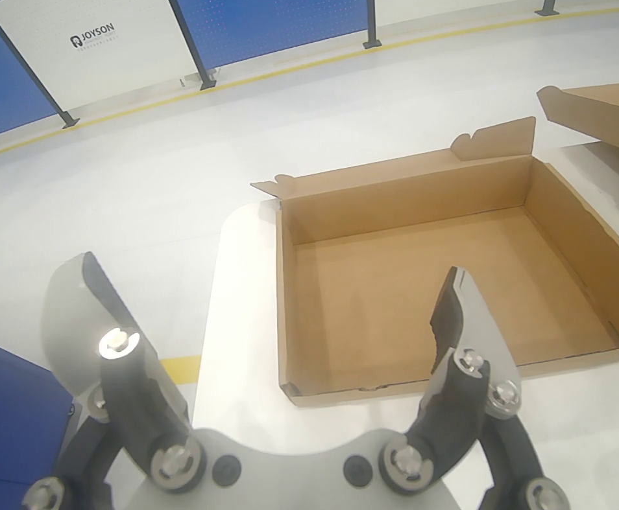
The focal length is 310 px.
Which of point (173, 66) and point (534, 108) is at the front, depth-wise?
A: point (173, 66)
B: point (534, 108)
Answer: B
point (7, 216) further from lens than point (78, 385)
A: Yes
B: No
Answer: A
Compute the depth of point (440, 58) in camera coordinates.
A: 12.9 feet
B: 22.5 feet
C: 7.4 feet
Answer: C
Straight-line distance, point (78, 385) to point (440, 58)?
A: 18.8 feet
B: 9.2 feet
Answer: B
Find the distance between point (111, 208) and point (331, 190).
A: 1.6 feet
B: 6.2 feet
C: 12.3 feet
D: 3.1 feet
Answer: B
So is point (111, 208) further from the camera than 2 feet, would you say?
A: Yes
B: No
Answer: A
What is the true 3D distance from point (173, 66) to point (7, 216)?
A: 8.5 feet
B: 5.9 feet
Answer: B
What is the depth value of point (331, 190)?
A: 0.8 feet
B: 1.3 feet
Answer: B
